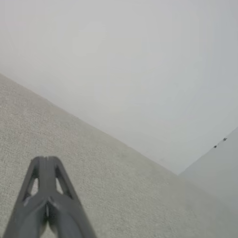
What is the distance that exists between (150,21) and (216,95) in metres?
0.32

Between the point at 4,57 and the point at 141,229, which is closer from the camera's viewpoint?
the point at 141,229

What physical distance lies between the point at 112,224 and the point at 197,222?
228 mm

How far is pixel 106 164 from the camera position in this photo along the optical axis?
1.322ft

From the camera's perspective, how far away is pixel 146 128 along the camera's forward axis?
817mm

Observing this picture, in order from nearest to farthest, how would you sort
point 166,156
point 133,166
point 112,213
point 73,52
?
point 112,213
point 133,166
point 73,52
point 166,156

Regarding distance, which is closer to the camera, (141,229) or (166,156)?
(141,229)

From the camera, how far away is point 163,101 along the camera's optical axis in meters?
0.78

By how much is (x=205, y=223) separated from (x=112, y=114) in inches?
14.90

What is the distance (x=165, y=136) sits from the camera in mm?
853

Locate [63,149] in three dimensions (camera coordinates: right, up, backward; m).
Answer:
(-0.080, -0.044, -0.348)

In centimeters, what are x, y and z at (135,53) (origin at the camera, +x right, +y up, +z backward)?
(3.9, 17.4, -67.2)

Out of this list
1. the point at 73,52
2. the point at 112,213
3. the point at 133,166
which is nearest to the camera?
the point at 112,213

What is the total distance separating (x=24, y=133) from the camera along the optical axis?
1.010 ft

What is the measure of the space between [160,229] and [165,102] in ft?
1.56

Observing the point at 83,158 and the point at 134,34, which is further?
the point at 134,34

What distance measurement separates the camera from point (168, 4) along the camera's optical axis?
2.062ft

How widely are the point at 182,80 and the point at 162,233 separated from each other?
1.622ft

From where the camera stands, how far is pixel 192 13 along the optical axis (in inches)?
25.94

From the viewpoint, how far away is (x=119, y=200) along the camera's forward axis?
1.115ft

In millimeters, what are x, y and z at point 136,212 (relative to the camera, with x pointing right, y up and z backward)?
(23, -129, -347)

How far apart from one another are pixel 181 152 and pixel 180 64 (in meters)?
0.33

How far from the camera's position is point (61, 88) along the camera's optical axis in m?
0.66
